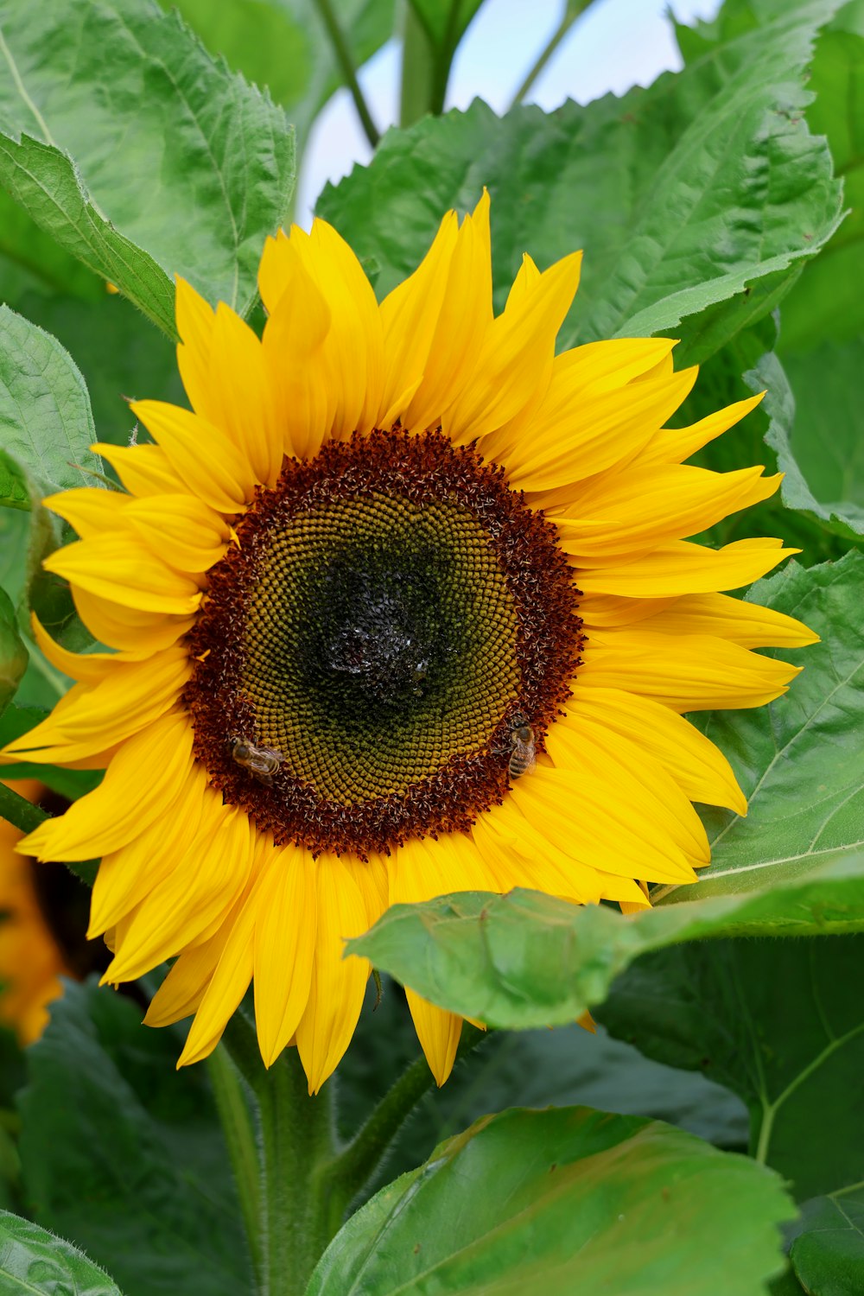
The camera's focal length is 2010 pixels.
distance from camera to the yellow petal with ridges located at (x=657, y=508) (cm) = 55.3
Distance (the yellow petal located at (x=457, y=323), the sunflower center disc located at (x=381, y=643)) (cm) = 9.7
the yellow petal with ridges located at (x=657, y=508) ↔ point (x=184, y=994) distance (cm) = 18.3
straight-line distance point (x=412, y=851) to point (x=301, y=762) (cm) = 4.1
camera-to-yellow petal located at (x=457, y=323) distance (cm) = 53.6
